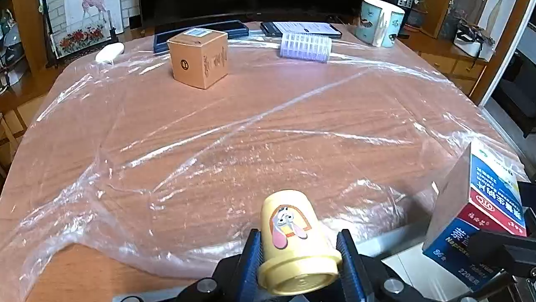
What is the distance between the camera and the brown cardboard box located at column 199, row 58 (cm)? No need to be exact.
The brown cardboard box located at column 199, row 58 sits about 25 cm away.

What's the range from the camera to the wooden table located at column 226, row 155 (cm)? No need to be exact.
22 cm.

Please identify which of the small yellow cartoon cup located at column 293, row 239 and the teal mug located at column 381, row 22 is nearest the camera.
The nearer one is the small yellow cartoon cup.

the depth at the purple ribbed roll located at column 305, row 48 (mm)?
Roughly 333 mm from the viewpoint.

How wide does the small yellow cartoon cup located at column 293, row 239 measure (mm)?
It measures about 28 mm.

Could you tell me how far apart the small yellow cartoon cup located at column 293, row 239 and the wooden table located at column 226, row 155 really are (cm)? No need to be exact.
I get 14 cm.

